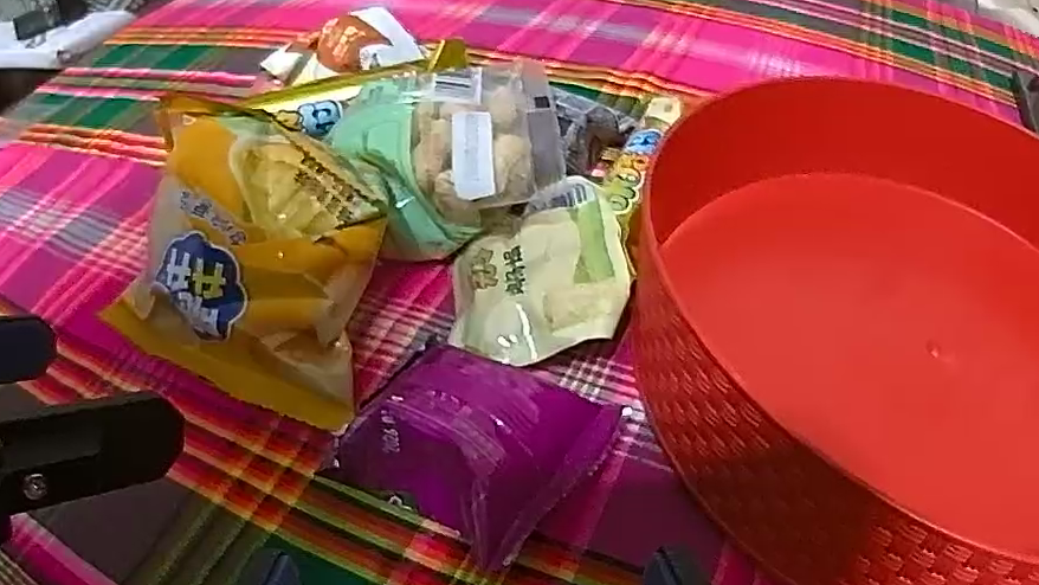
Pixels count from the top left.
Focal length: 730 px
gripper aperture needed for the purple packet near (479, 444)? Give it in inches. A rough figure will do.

2 in

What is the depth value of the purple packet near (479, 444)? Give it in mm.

171 mm

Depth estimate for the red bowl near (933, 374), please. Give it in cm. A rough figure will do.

20 cm

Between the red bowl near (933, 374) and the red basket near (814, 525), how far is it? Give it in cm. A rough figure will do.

10 cm

